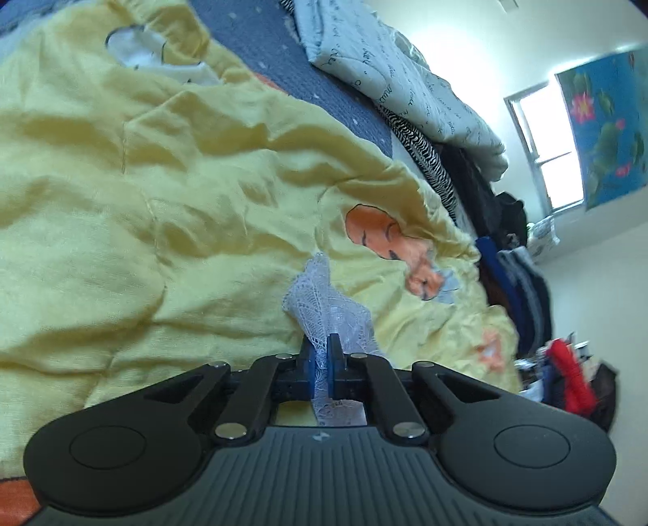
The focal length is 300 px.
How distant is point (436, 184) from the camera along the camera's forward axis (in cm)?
56.3

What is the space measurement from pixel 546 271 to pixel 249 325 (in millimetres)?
2916

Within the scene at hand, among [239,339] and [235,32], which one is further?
[235,32]

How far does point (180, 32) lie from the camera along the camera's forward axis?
0.456 ft

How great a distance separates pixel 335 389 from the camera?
0.096 m

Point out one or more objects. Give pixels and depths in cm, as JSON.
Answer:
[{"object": "yellow bedspread", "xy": [161, 202], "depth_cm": 11.3}]

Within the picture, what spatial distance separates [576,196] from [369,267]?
8.065ft

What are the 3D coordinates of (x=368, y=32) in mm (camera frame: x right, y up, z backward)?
(85, 424, -417)

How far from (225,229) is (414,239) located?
236 millimetres

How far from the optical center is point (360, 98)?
0.413m

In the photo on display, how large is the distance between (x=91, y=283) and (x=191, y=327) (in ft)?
0.143

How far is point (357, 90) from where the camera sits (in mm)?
413

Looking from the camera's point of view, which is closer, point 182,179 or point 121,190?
point 121,190

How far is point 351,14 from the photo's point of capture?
1.306ft

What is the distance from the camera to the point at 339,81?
0.375 metres

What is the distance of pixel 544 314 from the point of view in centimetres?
54.2

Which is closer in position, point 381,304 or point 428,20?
point 381,304

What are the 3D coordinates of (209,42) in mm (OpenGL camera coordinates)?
(-78, 159, -158)
